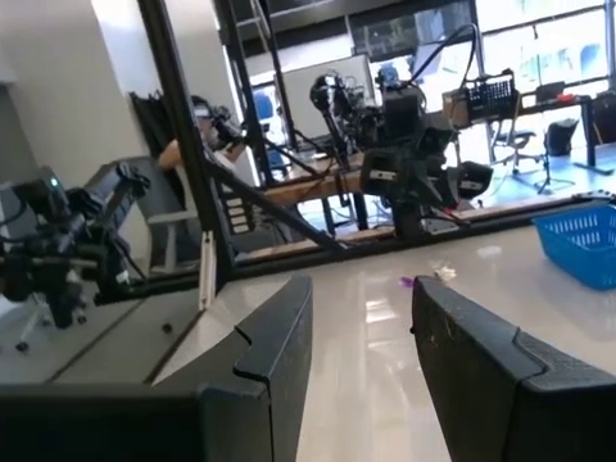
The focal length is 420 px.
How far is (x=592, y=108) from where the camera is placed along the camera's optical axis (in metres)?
3.804

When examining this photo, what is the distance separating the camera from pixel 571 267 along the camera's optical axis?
50.1cm

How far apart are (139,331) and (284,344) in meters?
3.061

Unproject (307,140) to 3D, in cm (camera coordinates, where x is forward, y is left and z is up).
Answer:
(326.2, 0.1, 70.4)

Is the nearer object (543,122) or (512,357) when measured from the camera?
(512,357)

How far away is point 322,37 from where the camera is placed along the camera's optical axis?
14.286 ft

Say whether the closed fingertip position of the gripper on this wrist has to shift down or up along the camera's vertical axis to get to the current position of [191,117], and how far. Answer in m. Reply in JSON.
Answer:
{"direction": "up", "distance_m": 0.228}

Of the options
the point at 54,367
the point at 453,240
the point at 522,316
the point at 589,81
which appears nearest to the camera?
the point at 522,316

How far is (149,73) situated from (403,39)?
2.901m

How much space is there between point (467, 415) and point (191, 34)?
457.0cm

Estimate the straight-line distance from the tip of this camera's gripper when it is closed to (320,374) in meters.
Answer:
0.357

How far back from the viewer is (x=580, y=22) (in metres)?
3.783

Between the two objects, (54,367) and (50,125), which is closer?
(54,367)

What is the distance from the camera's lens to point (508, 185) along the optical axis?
11.906ft

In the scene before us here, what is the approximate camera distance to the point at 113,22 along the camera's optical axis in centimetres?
446.9

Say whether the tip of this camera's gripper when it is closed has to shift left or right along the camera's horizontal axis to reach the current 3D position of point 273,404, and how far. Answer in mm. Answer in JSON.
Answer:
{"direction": "left", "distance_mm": 22}

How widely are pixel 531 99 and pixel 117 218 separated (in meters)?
4.150

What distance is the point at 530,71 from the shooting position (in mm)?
4038

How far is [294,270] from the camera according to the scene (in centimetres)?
82.0

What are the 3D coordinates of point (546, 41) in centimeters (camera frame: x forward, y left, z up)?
(391.9, -233.0, 185.4)

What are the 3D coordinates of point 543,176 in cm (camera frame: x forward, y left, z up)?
(365.8, -214.1, 49.6)

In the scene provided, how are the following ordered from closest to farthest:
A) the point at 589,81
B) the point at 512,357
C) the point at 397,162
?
the point at 512,357 → the point at 397,162 → the point at 589,81

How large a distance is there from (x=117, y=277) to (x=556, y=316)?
804 mm

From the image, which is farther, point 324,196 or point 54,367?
point 54,367

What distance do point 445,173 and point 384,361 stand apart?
309 mm

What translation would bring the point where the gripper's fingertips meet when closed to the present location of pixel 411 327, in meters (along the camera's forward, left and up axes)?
(0.367, -0.102, -0.093)

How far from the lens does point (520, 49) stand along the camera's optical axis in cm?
401.5
